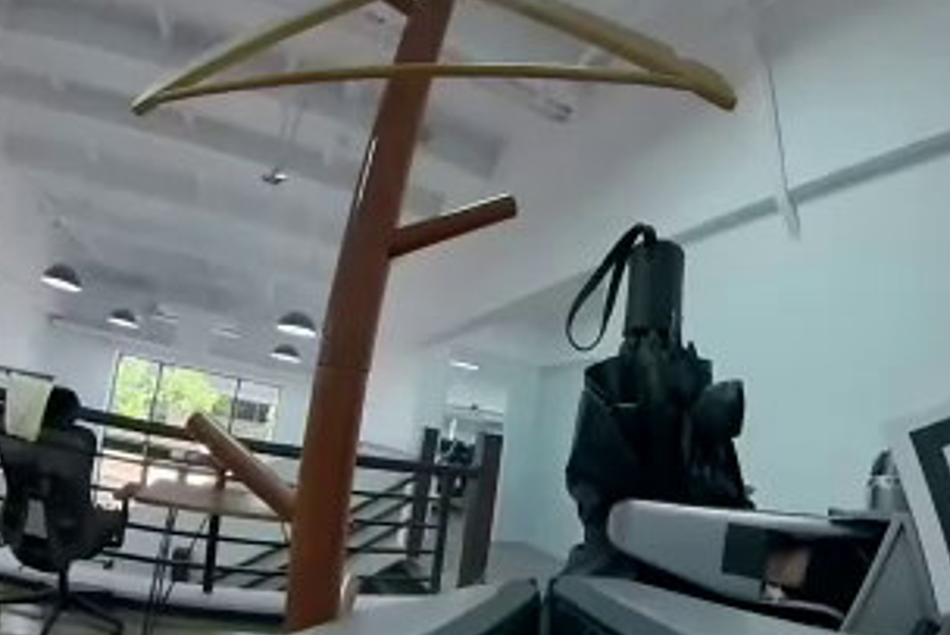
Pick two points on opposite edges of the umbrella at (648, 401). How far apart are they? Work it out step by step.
Real size ≈ 7.9 cm
Edge pixels: (579, 404), (744, 397)
Size in pixels = √((744 - 579)² + (404 - 397)²) = 165 px
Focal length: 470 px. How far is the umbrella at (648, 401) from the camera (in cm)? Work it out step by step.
Depth = focal length · real size / size in pixels = 470 · 7.9 / 165 = 22.5 cm
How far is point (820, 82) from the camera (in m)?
1.46
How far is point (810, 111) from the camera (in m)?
1.48
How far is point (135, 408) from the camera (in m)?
4.02
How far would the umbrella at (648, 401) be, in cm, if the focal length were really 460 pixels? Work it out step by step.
Depth = focal length · real size / size in pixels = 460 · 7.9 / 165 = 22.0 cm
